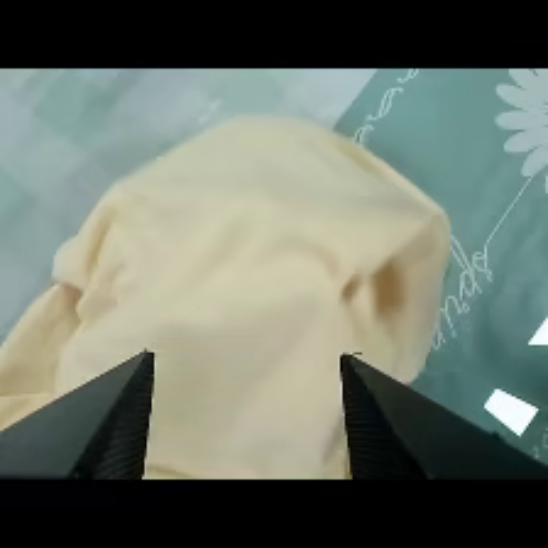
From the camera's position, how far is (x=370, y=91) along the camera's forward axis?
400 mm

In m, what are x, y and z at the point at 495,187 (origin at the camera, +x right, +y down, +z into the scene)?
(0.167, -0.067, 0.410)

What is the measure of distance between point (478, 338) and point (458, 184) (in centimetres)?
10.7

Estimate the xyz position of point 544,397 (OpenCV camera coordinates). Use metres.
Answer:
(0.198, 0.078, 0.403)

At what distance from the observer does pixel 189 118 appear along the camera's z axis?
37.7cm

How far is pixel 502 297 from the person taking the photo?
0.404 metres

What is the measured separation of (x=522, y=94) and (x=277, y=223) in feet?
0.697

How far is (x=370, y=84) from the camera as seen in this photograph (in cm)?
40.0

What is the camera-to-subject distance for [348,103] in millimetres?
397

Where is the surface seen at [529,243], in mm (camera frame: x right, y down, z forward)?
(192, -28, 410)

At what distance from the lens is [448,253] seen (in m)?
0.401

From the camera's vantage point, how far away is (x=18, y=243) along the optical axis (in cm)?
35.5

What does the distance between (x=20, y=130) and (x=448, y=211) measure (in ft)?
0.929

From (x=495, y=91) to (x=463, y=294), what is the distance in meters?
0.147

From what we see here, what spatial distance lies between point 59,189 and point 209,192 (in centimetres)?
9.2

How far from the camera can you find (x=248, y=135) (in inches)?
14.81

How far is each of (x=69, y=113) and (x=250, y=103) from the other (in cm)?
11.5

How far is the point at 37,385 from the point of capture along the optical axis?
346 millimetres
